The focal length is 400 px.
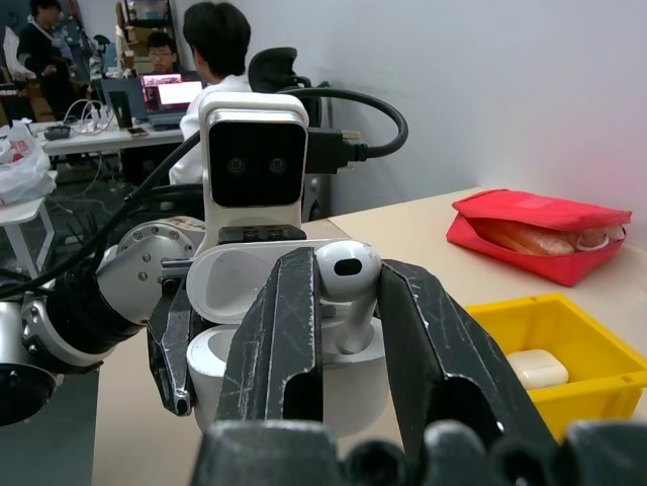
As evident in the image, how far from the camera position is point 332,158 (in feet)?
0.634

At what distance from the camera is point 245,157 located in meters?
0.159

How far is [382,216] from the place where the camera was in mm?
798

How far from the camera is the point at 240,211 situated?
17.1cm

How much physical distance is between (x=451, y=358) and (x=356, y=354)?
0.146 ft

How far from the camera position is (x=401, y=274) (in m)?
0.084

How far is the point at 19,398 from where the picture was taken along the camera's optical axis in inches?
9.97

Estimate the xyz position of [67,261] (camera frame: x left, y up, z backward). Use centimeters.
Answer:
(15.5, -1.3, -24.5)

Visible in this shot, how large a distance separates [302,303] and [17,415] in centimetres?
29.1

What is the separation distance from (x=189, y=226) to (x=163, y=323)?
120 mm

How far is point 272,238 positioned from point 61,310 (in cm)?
17.4

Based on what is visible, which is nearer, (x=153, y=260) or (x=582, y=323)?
(x=153, y=260)

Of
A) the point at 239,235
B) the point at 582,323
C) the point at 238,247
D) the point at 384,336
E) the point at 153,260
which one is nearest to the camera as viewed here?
the point at 384,336

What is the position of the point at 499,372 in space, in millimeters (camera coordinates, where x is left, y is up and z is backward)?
(-28, -20, -61)

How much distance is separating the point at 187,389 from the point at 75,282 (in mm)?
191

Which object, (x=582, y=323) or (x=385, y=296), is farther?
(x=582, y=323)

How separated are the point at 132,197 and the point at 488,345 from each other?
211 mm

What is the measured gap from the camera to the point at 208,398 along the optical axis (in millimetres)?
102

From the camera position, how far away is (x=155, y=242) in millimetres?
242

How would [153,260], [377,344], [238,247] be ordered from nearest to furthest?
[377,344] → [238,247] → [153,260]

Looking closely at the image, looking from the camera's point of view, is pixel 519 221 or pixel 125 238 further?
pixel 519 221

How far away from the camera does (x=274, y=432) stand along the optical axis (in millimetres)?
47

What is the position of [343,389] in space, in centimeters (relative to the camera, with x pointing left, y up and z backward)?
(-0.7, -3.9, -10.4)
